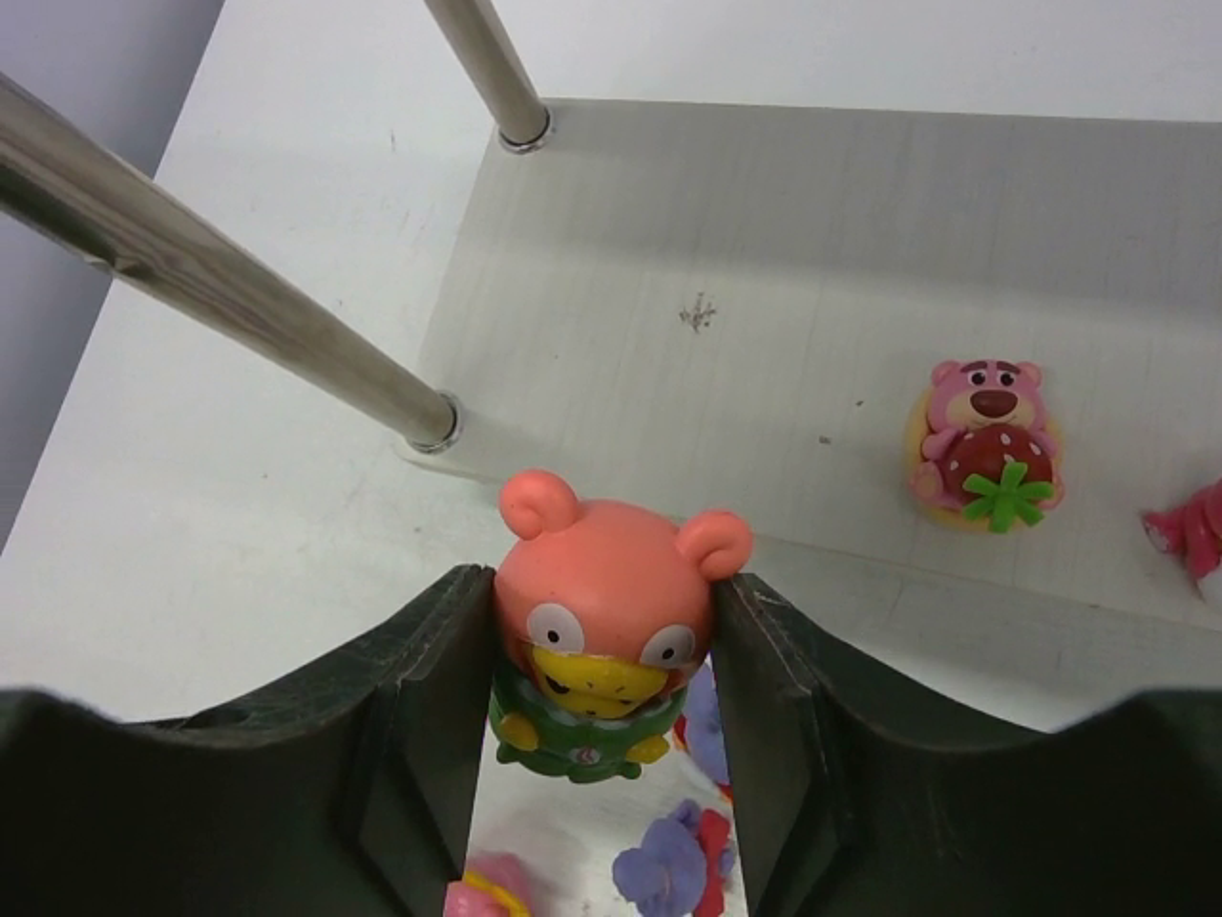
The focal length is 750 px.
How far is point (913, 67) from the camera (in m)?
0.40
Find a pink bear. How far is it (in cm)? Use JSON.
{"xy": [978, 392], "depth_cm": 25.2}
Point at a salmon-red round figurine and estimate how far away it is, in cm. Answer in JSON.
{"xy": [604, 583], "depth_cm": 12.5}
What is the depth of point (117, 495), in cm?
47.6
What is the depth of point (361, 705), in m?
0.07
